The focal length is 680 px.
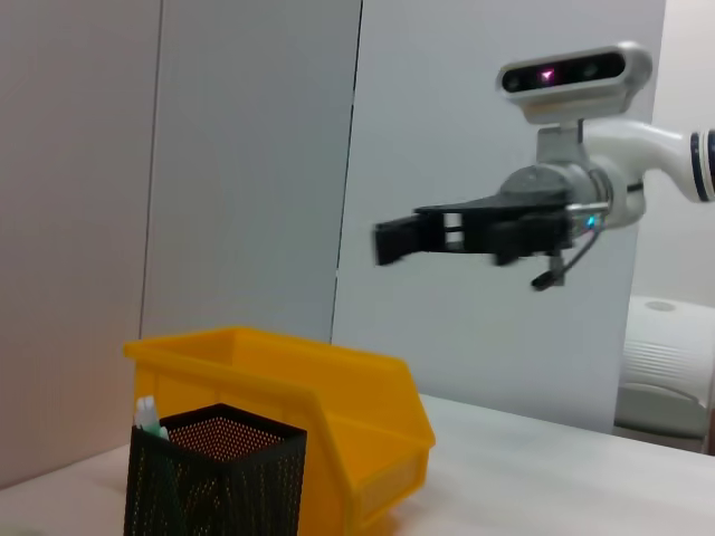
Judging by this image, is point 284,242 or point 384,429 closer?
point 384,429

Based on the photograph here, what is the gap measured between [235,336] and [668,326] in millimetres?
2454

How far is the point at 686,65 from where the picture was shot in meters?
2.503

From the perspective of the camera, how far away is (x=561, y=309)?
2.945 feet

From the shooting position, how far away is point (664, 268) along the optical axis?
2.712 metres

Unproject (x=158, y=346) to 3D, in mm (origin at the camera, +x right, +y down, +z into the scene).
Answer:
(-157, 62, 557)

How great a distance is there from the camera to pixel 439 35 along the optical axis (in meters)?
0.934

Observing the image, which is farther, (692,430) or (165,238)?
(692,430)

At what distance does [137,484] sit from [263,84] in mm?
526

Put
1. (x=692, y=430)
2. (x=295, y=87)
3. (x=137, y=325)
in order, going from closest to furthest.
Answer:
1. (x=137, y=325)
2. (x=295, y=87)
3. (x=692, y=430)

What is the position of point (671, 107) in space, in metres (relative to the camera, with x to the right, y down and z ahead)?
(1.188, -0.605, 2.537)

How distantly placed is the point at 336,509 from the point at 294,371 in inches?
7.07

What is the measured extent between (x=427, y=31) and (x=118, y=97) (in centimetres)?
49.5

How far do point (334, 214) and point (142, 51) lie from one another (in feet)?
1.353

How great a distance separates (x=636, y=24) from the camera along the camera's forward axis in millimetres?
845

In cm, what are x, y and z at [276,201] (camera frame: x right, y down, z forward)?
(-9.0, -8.6, 83.5)

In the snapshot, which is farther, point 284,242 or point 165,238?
point 284,242

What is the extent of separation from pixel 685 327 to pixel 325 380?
2452 millimetres

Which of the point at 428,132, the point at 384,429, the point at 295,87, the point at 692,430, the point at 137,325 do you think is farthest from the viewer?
the point at 692,430

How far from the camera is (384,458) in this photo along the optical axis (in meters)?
0.553

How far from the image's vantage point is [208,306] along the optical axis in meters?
0.739

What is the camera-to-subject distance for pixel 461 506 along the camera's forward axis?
585 mm

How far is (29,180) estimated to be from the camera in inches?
20.66
